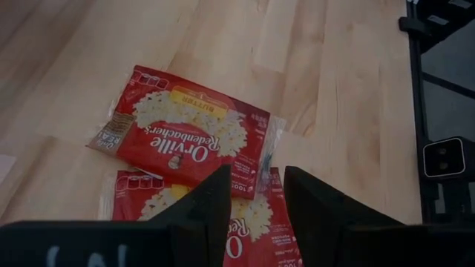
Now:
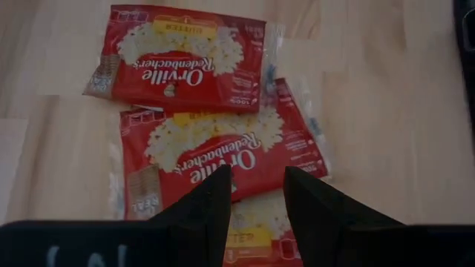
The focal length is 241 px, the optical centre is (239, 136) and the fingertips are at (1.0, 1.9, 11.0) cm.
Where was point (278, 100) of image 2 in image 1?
[270, 190]
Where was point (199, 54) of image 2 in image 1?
[207, 131]
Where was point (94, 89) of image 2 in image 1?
[100, 144]
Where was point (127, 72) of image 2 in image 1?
[137, 135]
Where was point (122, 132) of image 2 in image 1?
[116, 193]
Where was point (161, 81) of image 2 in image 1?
[168, 150]
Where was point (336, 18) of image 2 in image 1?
[328, 124]
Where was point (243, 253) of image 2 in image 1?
out of view
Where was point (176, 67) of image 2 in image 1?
[184, 140]
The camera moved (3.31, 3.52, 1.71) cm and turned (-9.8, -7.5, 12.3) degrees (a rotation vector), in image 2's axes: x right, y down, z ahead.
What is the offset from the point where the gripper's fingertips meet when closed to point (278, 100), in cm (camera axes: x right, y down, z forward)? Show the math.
Same point in image 1: (270, 190)
Lens distortion: small
With the camera's turn undone = (270, 190) rotated by (9.8, 7.5, -12.3) degrees = (308, 138)
Parallax in y = 138 - 100 = 38 px
Pixels from centre = 138 - 136 = 2 px
Depth = (focal length * move down - pixels from centre * move ahead) / parallax = (241 * 3.52 - 2 * 1.71) / 38 = (848.32 - 3.42) / 38 = 844.9 / 38 = 22.2 cm
Right of the camera = (x - centre x) * depth / focal length = (278 - 239) * 22.2 / 241 = 3.6 cm
Down from the camera = (y - centre y) * depth / focal length = (100 - 136) * 22.2 / 241 = -3.3 cm
From the fingertips = (right, down, depth) - fingertips = (3.6, -3.3, 22.2) - (1.0, 1.9, 11.0) = (2.6, -5.2, 11.2) cm
Between the fingers? no
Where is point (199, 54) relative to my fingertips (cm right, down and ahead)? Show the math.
Same point in image 1: (207, 131)
Lens distortion: small
With the camera's turn undone = (207, 131) rotated by (9.8, 7.5, -12.3) degrees = (234, 93)
Parallax in y = 93 - 54 = 39 px
Pixels from centre = 93 - 136 = -43 px
Depth = (focal length * move down - pixels from centre * move ahead) / parallax = (241 * 3.52 - (-43) * 1.71) / 39 = (848.32 - (-73.53)) / 39 = 921.85 / 39 = 23.6 cm
Right of the camera = (x - centre x) * depth / focal length = (199 - 239) * 23.6 / 241 = -3.9 cm
Down from the camera = (y - centre y) * depth / focal length = (54 - 136) * 23.6 / 241 = -8.0 cm
From the fingertips = (right, down, depth) - fingertips = (-3.9, -8.0, 23.6) - (1.0, 1.9, 11.0) = (-4.9, -9.9, 12.6) cm
Between the fingers? no
